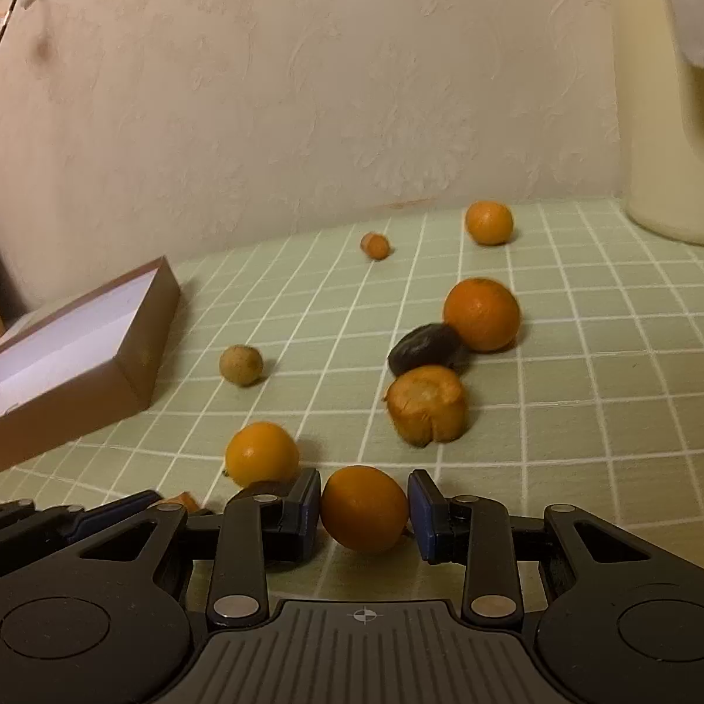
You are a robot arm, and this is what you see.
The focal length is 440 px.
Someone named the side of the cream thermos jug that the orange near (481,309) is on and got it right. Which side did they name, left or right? left
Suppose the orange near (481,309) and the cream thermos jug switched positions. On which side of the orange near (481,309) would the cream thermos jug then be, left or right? left
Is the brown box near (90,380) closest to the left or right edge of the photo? left
